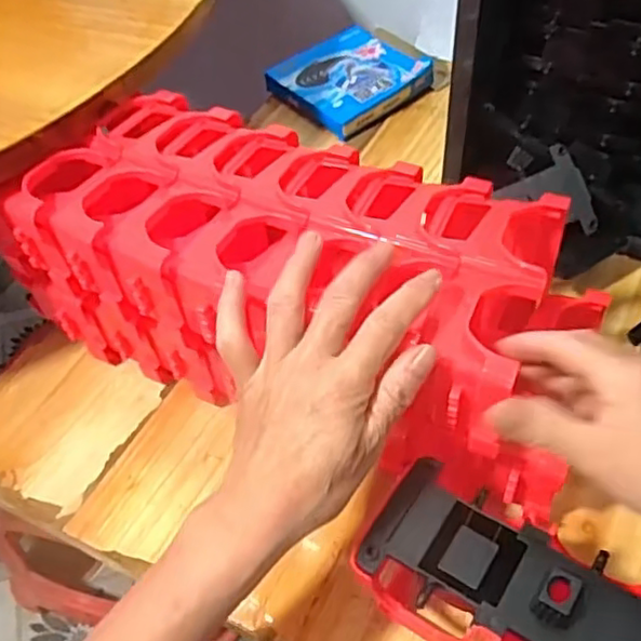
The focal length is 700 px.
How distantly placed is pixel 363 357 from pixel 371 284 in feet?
0.149

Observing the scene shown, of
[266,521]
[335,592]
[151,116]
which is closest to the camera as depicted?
[266,521]

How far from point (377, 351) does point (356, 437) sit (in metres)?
0.043

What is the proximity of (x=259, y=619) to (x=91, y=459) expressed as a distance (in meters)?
0.174

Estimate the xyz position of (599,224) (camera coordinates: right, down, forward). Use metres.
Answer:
(0.223, -0.077, 0.548)

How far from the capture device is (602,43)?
549mm

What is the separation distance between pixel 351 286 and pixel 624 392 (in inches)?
5.62

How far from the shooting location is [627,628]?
1.064ft

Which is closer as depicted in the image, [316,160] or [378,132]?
[316,160]

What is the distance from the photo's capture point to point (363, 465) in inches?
13.33

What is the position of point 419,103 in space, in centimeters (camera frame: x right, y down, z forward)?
(10.7, -23.3, 75.4)

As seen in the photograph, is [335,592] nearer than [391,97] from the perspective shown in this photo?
Yes

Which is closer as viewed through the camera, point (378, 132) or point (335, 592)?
point (335, 592)

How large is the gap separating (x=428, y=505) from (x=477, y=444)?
4.4cm

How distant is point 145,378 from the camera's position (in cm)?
55.4

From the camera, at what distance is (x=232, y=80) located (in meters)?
1.053

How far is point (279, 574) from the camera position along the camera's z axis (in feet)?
1.461

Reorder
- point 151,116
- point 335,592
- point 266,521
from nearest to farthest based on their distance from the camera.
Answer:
point 266,521 < point 335,592 < point 151,116

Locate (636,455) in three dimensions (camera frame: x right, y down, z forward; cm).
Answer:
(14.3, 6.1, 30.6)

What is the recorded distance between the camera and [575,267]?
1.812 feet

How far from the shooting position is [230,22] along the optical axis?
1004mm

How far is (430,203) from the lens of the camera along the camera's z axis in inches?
16.98

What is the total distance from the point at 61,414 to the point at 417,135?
439mm
